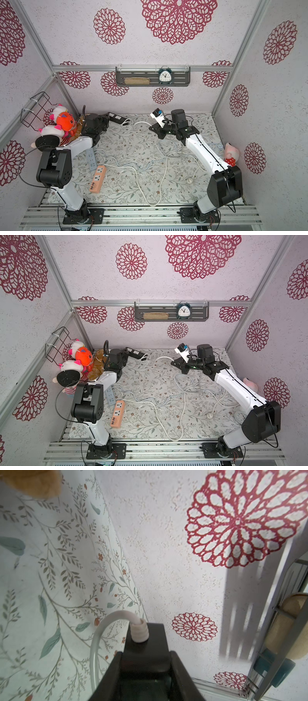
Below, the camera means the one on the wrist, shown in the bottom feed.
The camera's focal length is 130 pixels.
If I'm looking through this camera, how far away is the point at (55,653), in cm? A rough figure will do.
around 18 cm
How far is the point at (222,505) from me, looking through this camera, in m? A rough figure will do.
around 0.26 m
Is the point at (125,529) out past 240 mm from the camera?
yes
